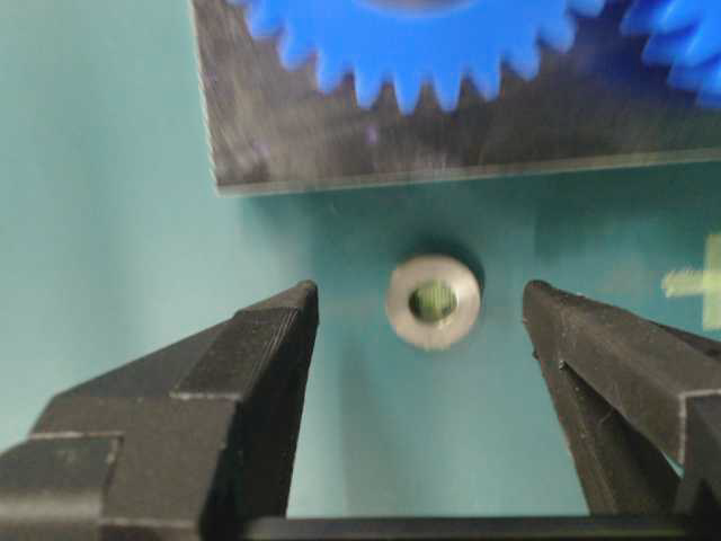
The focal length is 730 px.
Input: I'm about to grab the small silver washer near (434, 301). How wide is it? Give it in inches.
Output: 0.9
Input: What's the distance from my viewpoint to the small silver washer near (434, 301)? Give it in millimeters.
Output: 184
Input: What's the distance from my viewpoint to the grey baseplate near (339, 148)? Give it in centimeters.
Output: 15.1
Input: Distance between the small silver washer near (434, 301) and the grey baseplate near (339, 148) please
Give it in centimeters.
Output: 5.1
